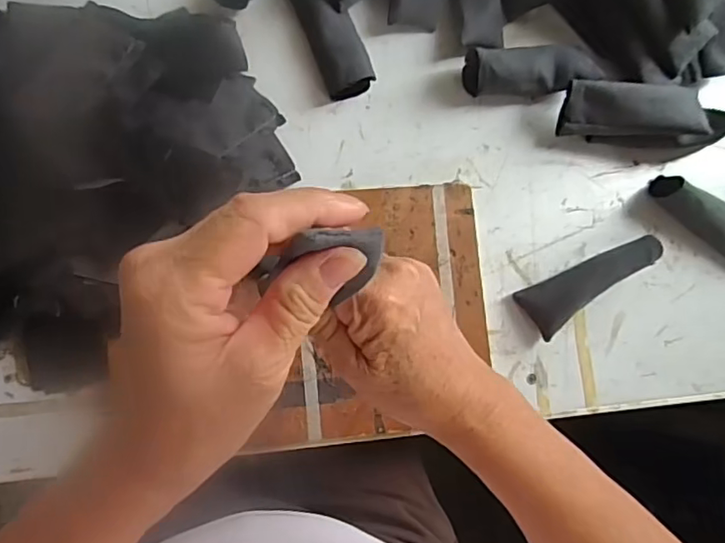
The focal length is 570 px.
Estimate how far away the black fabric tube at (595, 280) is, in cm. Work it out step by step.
Endpoints: (534, 324), (654, 236)
True span ≈ 11.1 cm
Span in pixels = sqrt((654 - 534)^2 + (324 - 236)^2) = 149 px
Depth = focal length * true span / span in pixels = 570 * 11.1 / 149 = 42.5 cm
